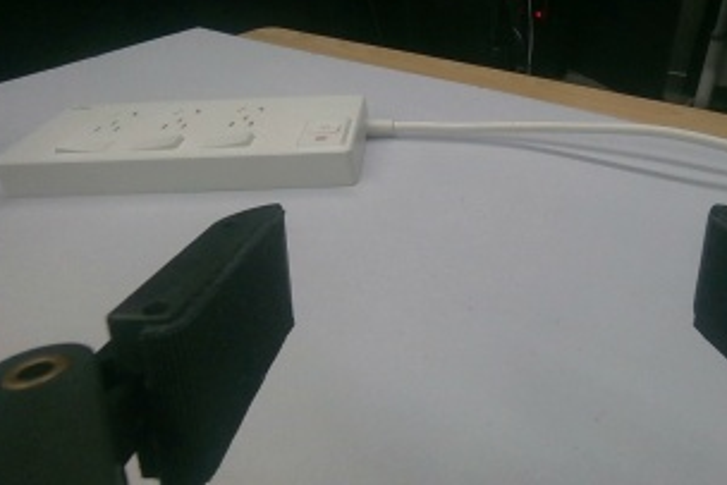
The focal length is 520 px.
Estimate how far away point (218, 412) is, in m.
0.07
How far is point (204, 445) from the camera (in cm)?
6.5
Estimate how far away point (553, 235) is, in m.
0.27
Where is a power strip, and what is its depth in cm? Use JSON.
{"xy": [235, 144], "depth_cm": 31.5}
